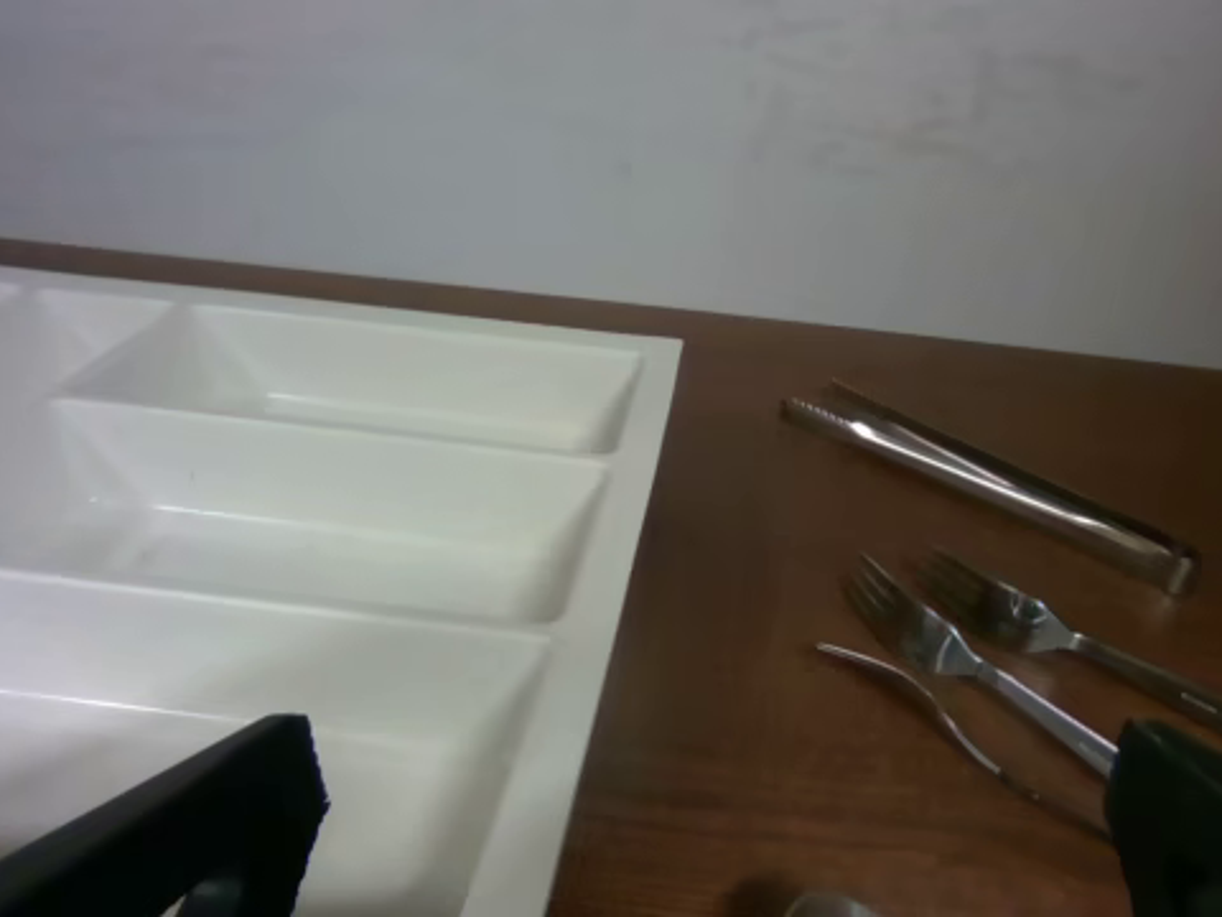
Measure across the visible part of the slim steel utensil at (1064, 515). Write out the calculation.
Real span ≈ 20.6 cm
Edge pixels: (828, 407), (1194, 574)
Apparent span = √((1194 − 828)² + (574 − 407)²) = 402 px
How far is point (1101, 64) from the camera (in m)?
0.516
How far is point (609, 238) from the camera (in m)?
0.594
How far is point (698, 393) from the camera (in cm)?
50.6
